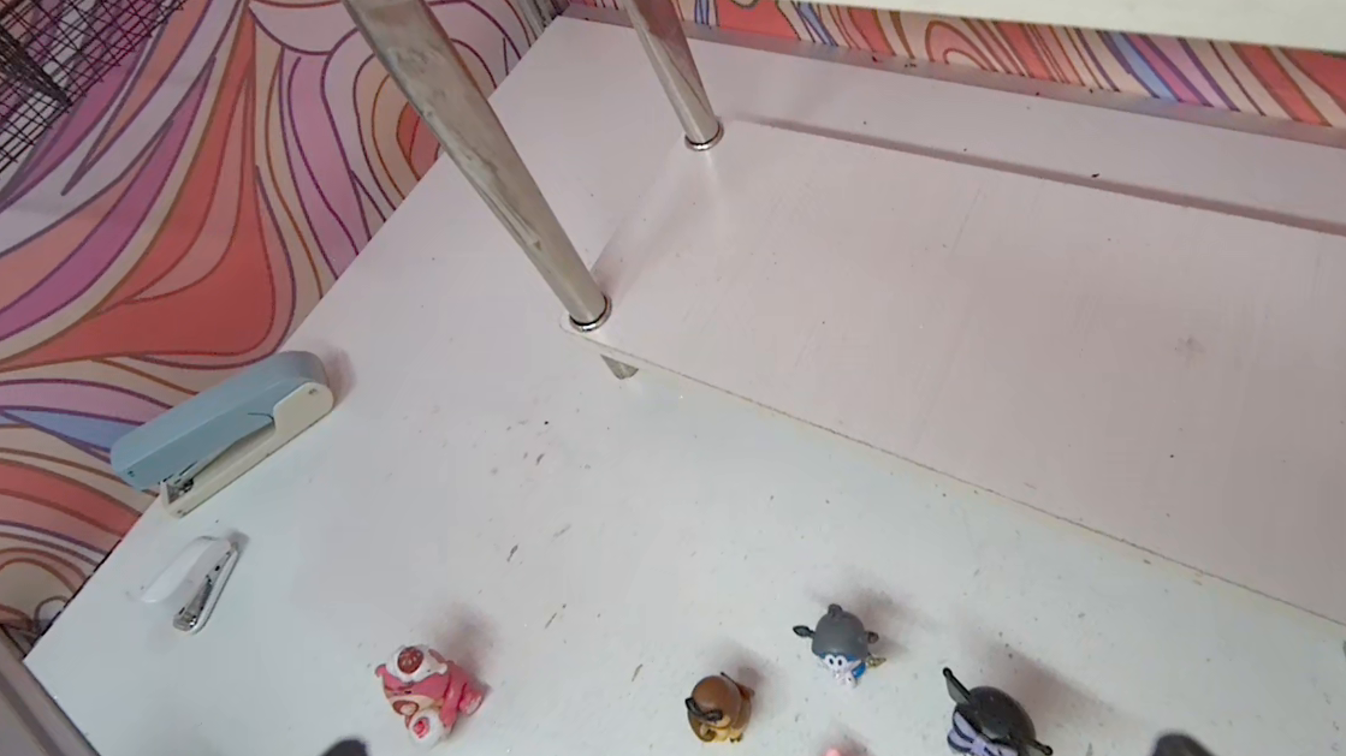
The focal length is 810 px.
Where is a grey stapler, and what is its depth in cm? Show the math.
Pixel: (219, 428)
Endpoints: (204, 392), (246, 470)
Size in the image = sqrt((246 - 204)**2 + (470 - 392)**2) = 89 px
Real size ~ 6.6 cm
Distance = focal length * real size / size in the image = 810 * 6.6 / 89 = 60.1 cm
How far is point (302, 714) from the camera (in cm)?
52.0
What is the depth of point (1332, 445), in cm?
38.9
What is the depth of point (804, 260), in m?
0.532
